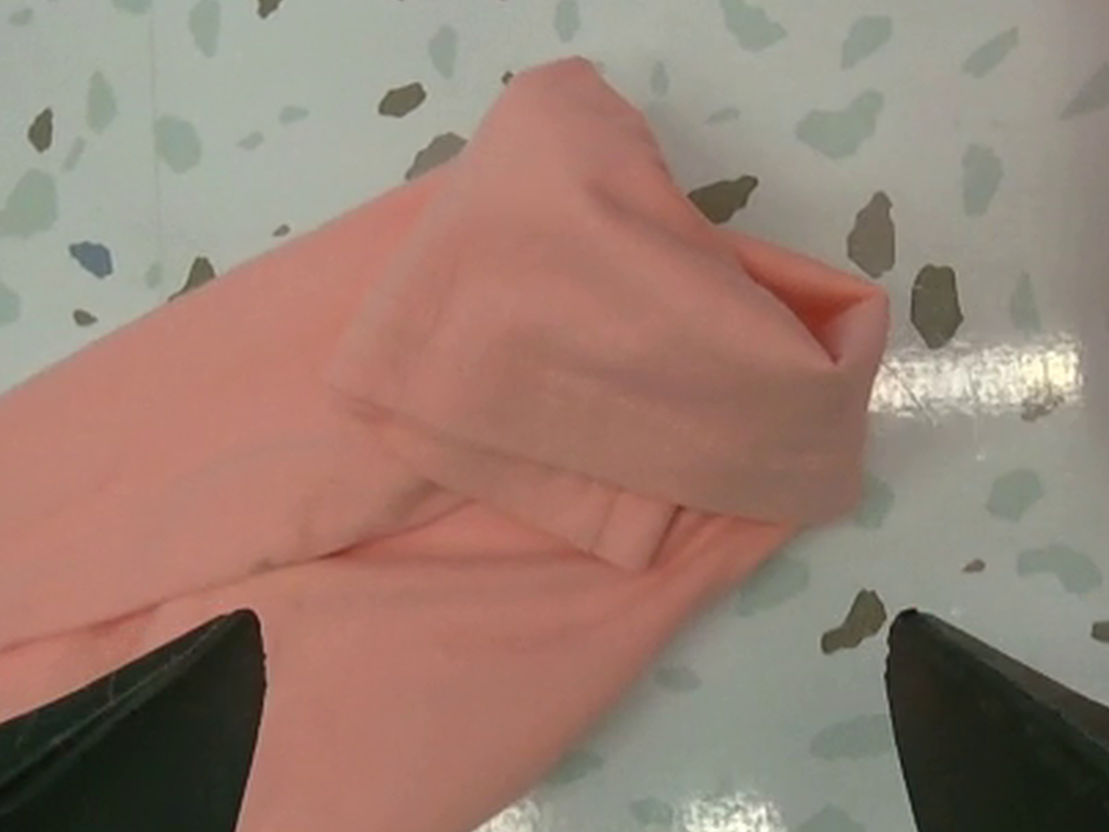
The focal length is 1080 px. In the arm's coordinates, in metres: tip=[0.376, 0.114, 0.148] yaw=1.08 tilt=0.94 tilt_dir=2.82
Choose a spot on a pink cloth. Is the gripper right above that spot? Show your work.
Pink cloth: pixel (479, 432)
Where the gripper would land: (698, 604)
Offset right in the image ≈ -0.048 m
Offset up in the image ≈ 0.043 m
Image right, in the arm's axes = (cos(yaw), sin(yaw)) = (cos(1.08), sin(1.08)) = (0.471, 0.882)
Image up, in the arm's axes = (-sin(yaw), cos(yaw)) = (-0.882, 0.471)
Move = offset right × image right + offset up × image up = -0.048 × (0.471, 0.882) + 0.043 × (-0.882, 0.471) = (-0.061, -0.022) m
Goal = tip + move = (0.376, 0.114) + (-0.061, -0.022) = (0.315, 0.092) m
Length of the move = √((-0.061)² + (-0.022)²) = 0.065 m
Lined up (within 0.02 m)? 0.065 ≥ 0.02, so no
